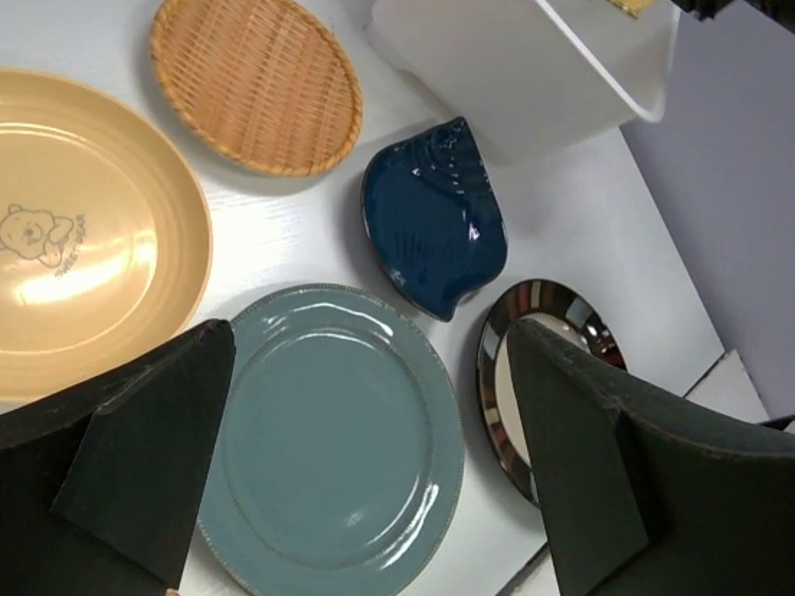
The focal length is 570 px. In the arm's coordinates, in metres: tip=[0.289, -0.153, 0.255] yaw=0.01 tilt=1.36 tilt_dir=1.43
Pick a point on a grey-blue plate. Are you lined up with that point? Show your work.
Grey-blue plate: pixel (333, 490)
Going straight down, the gripper lands at: (155, 435)
Offset right in the image ≈ 0.121 m
Offset up in the image ≈ -0.027 m
Image right, in the arm's axes = (cos(yaw), sin(yaw)) = (cos(0.01), sin(0.01)) = (1.000, 0.010)
Image up, in the arm's axes = (-sin(yaw), cos(yaw)) = (-0.010, 1.000)
Move = offset right · image right + offset up · image up = 0.121 · (1.000, 0.010) + (-0.027) · (-0.010, 1.000) = (0.121, -0.026) m
Target = tip + move = (0.289, -0.153) + (0.121, -0.026) = (0.410, -0.179) m
Length of the move = √(0.121² + (-0.026)²) = 0.124 m
Lined up (within 0.02 m)? 0.124 ≥ 0.02, so no
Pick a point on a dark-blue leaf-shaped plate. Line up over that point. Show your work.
Dark-blue leaf-shaped plate: pixel (432, 216)
Going straight down, the gripper lands at: (155, 435)
Offset right in the image ≈ 0.205 m
Offset up in the image ≈ 0.205 m
Image right, in the arm's axes = (cos(yaw), sin(yaw)) = (cos(0.01), sin(0.01)) = (1.000, 0.010)
Image up, in the arm's axes = (-sin(yaw), cos(yaw)) = (-0.010, 1.000)
Move = offset right · image right + offset up · image up = 0.205 · (1.000, 0.010) + 0.205 · (-0.010, 1.000) = (0.203, 0.207) m
Target = tip + move = (0.289, -0.153) + (0.203, 0.207) = (0.492, 0.054) m
Length of the move = √(0.203² + 0.207²) = 0.290 m
Lined up to begin with (within 0.02 m)? 0.290 ≥ 0.02, so no
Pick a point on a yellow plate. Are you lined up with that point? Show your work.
Yellow plate: pixel (66, 218)
Going straight down, the gripper lands at: (155, 435)
Offset right in the image ≈ -0.074 m
Offset up in the image ≈ 0.125 m
Image right, in the arm's axes = (cos(yaw), sin(yaw)) = (cos(0.01), sin(0.01)) = (1.000, 0.010)
Image up, in the arm's axes = (-sin(yaw), cos(yaw)) = (-0.010, 1.000)
Move = offset right · image right + offset up · image up = -0.074 · (1.000, 0.010) + 0.125 · (-0.010, 1.000) = (-0.075, 0.124) m
Target = tip + move = (0.289, -0.153) + (-0.075, 0.124) = (0.214, -0.029) m
Length of the move = √((-0.075)² + 0.124²) = 0.145 m
Lined up (within 0.02 m)? 0.145 ≥ 0.02, so no
